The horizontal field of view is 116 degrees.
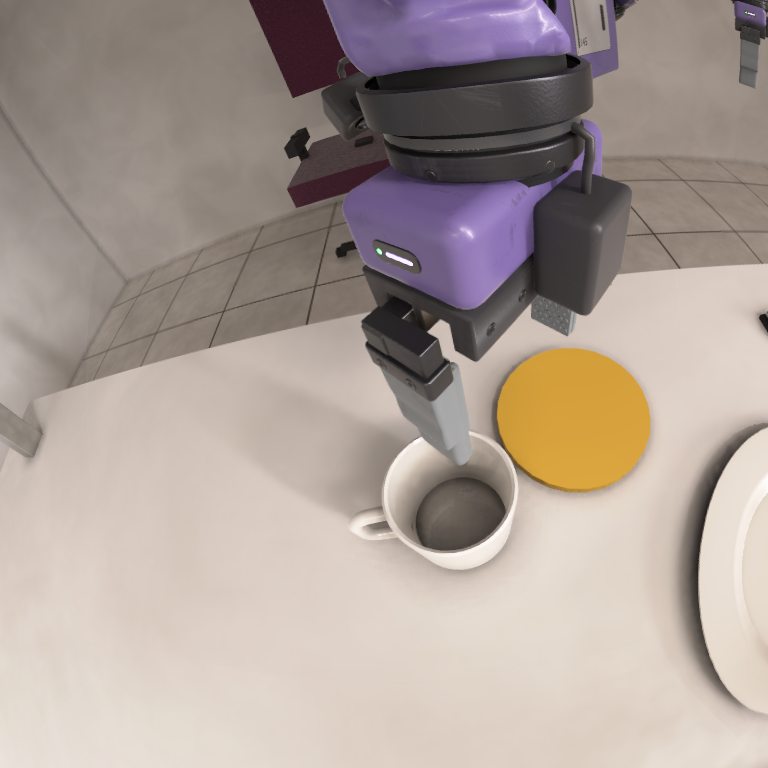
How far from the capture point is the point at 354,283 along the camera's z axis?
1.827 metres

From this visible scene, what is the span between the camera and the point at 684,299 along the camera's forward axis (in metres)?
0.359

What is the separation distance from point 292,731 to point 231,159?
2.818m

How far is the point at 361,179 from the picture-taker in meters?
1.324

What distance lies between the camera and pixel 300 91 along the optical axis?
1.422 metres

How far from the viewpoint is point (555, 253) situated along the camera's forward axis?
98 mm

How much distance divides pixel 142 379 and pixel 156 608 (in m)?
0.394

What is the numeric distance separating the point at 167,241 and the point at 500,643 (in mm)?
3371

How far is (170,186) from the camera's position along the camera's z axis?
2247mm

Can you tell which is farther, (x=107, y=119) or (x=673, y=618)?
(x=107, y=119)

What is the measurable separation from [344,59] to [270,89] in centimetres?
241.9

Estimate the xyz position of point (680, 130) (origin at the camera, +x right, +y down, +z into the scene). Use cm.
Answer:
(208.7, -178.4, 165.5)

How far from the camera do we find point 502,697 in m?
0.211

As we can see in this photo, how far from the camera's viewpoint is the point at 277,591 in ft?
1.018

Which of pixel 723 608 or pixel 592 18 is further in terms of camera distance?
pixel 592 18

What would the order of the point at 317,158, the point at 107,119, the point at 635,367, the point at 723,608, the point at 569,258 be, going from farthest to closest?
the point at 107,119 → the point at 317,158 → the point at 635,367 → the point at 723,608 → the point at 569,258

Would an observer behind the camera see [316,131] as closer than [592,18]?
No

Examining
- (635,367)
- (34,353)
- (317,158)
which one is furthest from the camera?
(34,353)

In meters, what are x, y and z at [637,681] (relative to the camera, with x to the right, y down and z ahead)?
(0.196, 0.230, 0.181)

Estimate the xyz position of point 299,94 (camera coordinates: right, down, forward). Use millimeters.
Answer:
(-410, -1404, 1435)

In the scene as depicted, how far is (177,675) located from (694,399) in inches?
23.78

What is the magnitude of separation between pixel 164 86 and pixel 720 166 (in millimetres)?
3946

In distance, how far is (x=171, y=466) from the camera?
0.435 m
